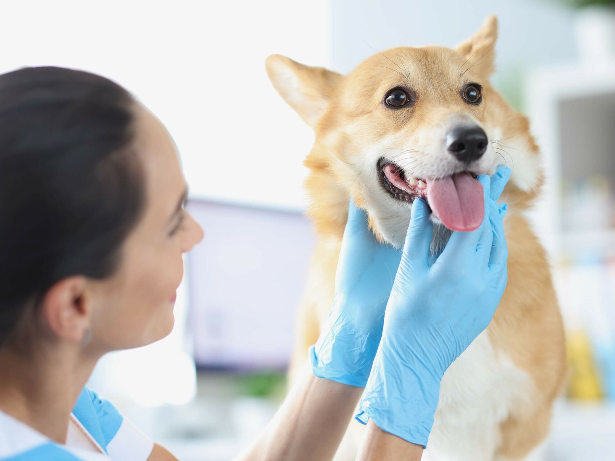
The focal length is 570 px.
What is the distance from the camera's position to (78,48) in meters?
2.30

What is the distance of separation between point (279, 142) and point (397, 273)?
2.01 m

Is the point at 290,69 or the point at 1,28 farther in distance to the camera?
the point at 1,28

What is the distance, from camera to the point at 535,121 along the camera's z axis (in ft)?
7.46

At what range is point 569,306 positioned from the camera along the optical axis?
222 centimetres

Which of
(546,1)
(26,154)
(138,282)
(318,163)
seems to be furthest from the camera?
(546,1)

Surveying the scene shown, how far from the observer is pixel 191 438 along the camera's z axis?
7.26 feet

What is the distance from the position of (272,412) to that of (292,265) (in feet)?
1.96

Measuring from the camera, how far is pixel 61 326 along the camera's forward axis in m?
0.59

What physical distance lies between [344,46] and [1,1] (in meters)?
1.58

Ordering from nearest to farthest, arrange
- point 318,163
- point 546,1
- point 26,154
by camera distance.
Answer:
point 26,154 < point 318,163 < point 546,1

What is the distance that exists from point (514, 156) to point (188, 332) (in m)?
1.52

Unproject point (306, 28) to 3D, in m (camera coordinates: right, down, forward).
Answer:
(0.00, -1.05, 2.98)

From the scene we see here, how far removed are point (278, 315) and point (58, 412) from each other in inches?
67.2

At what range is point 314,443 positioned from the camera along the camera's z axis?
0.89 m

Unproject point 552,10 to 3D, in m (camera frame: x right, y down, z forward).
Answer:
(1.12, -1.01, 2.66)

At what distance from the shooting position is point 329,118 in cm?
113

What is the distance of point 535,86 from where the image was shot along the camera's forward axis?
89.1 inches

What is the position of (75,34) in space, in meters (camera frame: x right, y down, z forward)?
(-0.94, -0.80, 2.30)

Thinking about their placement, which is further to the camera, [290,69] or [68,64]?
[68,64]

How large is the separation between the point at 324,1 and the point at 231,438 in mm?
2165

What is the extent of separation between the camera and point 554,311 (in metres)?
0.98
